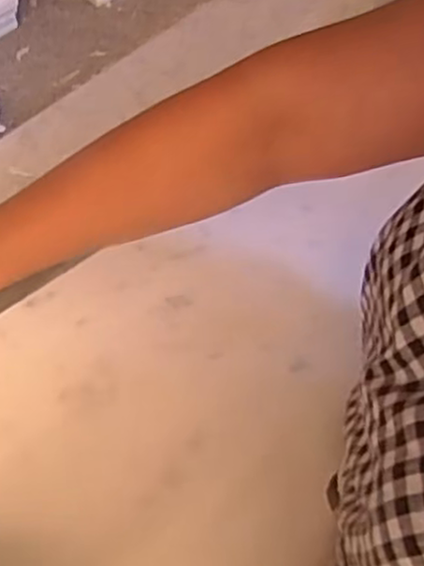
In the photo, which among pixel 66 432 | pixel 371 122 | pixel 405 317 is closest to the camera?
pixel 405 317

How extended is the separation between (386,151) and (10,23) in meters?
0.467

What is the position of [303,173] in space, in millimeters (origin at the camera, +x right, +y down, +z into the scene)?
(51, -62, 406)

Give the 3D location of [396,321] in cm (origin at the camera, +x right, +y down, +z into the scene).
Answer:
(6.9, 1.3, 28.6)

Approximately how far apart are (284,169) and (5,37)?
1.359ft

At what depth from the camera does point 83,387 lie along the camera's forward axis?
1.629 ft

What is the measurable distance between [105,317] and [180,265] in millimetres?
70

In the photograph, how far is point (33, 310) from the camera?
0.496m

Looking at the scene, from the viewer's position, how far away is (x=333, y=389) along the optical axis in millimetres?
566

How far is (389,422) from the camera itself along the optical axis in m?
0.279

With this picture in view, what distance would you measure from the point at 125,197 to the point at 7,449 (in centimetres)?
19.2

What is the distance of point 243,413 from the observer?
0.539 meters

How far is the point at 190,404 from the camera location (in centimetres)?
52.7

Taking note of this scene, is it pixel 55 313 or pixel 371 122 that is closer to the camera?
pixel 371 122

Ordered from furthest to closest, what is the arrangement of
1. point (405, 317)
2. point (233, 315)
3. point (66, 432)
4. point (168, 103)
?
point (233, 315), point (66, 432), point (168, 103), point (405, 317)

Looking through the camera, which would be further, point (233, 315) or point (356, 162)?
point (233, 315)

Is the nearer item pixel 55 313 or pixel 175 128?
pixel 175 128

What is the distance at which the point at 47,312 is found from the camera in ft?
1.641

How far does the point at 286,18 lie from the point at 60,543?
1.788ft

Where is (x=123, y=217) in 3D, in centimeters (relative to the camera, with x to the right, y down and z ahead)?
(-5.1, -3.7, 40.1)

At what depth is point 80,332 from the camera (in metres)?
0.506

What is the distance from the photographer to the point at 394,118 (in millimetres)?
346

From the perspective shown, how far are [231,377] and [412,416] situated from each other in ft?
0.935
